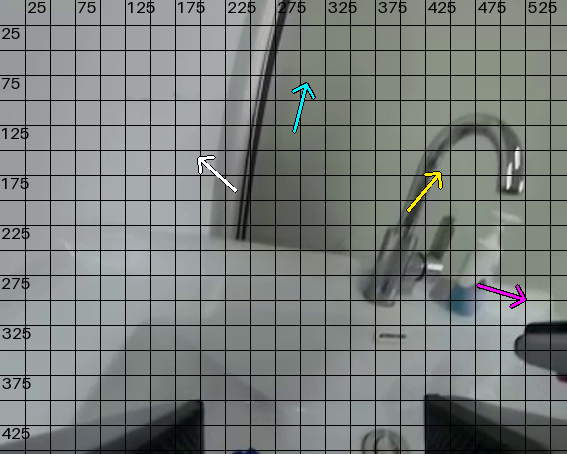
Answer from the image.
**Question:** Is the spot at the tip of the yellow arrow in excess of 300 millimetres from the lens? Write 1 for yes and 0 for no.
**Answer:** 1

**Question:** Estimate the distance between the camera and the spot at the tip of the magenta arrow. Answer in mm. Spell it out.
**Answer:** Three hundred eighty-seven millimetres

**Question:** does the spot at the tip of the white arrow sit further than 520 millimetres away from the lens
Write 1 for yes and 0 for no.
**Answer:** 0

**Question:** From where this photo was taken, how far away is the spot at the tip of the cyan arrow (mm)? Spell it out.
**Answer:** Four hundred sixty-one millimetres

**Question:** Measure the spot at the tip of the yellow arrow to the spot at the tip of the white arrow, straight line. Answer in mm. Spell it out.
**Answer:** Four hundred sixty-six millimetres

